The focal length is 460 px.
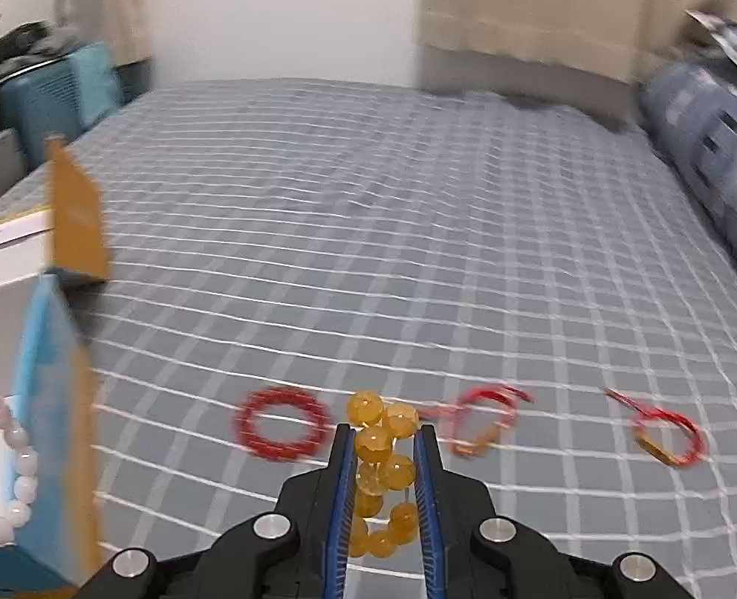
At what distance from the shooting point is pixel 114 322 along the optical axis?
0.441 meters

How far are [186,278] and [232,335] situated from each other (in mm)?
132

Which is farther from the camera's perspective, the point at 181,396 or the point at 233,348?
the point at 233,348

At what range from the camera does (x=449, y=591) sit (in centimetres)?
6.1

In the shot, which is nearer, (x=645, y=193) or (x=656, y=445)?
(x=656, y=445)

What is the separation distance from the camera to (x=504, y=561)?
65 millimetres

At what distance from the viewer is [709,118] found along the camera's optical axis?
64.8 centimetres

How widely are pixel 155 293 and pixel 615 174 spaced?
0.858m

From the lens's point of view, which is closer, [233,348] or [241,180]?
[233,348]

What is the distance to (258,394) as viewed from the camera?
0.369 meters

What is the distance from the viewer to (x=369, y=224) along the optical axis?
0.640 m

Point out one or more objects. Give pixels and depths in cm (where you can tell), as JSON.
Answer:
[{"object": "amber bracelet", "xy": [382, 484]}, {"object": "bed", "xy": [527, 261], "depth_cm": 57.5}]

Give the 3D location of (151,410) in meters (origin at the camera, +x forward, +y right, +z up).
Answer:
(0.350, -0.185, -0.091)

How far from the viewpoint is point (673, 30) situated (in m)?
0.759

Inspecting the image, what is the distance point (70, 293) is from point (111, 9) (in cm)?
102.9

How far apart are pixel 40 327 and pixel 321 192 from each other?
1.718 ft

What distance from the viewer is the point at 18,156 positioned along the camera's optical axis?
86.1 cm

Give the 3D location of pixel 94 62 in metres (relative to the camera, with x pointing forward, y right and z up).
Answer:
(0.999, -0.777, 0.681)
